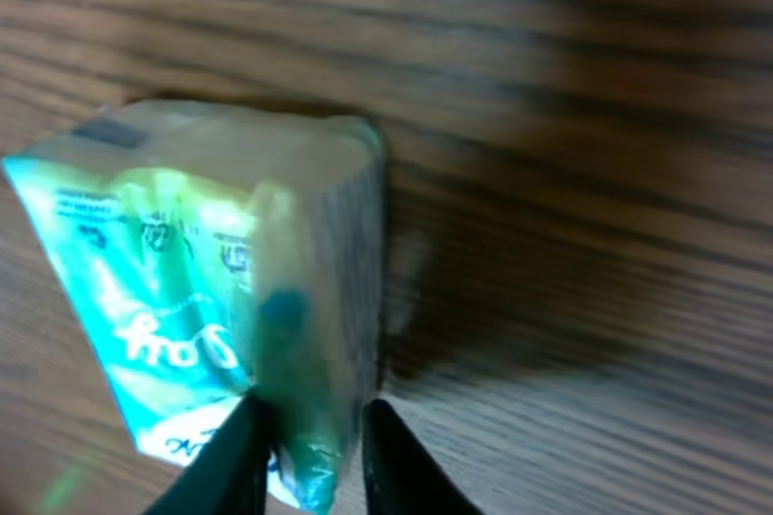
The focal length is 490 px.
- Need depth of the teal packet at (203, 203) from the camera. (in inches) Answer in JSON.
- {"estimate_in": 2.4}
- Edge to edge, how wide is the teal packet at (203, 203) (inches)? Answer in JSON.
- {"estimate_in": 2.0}
